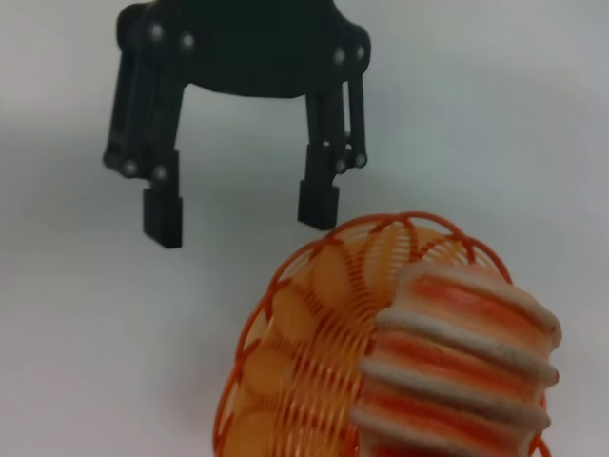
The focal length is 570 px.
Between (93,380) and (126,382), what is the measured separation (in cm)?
1.4

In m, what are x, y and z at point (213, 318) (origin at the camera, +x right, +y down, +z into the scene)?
(-0.046, 0.042, 0.276)

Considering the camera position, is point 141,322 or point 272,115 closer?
point 141,322

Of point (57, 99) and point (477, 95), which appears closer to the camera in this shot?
point (57, 99)

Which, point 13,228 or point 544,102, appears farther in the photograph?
point 544,102

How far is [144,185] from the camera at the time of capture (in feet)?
0.971

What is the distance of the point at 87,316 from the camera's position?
26.4 cm

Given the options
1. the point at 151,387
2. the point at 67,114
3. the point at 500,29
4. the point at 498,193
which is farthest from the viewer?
the point at 500,29

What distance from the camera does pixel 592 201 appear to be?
356 millimetres

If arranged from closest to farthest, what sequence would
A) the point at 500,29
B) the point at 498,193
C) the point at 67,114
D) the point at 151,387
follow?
the point at 151,387 → the point at 67,114 → the point at 498,193 → the point at 500,29

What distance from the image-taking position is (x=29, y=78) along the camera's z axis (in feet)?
1.000

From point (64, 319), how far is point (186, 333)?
0.054m

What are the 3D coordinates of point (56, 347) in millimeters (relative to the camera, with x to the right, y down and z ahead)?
(-112, 52, 256)

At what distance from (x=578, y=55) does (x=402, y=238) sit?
22.9 centimetres

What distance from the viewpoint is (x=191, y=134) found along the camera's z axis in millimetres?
313

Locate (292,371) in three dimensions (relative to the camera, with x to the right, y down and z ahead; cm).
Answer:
(-0.8, 6.4, 26.0)

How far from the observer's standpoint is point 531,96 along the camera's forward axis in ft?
1.243

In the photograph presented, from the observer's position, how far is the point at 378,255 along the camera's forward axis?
0.911 feet

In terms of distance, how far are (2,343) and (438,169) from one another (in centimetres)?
24.1

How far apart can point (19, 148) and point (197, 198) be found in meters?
0.090

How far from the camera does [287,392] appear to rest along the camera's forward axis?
0.256m

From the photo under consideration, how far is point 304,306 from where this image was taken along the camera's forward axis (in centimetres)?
26.3

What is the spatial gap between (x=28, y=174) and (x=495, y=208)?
0.252m
